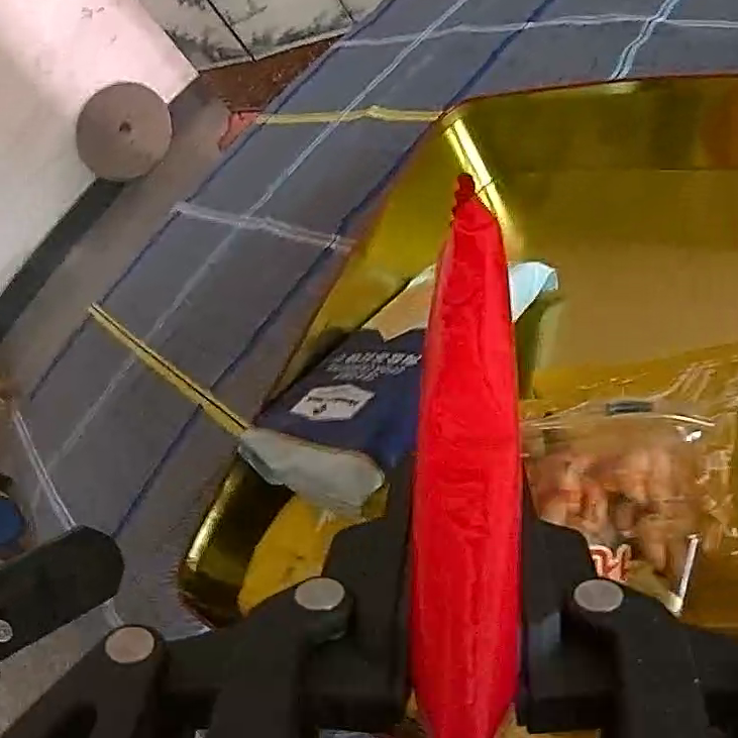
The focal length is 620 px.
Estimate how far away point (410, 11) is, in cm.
52.6
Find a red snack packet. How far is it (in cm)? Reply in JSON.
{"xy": [468, 451], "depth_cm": 9.0}
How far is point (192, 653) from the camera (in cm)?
6.9
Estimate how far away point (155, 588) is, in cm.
22.7
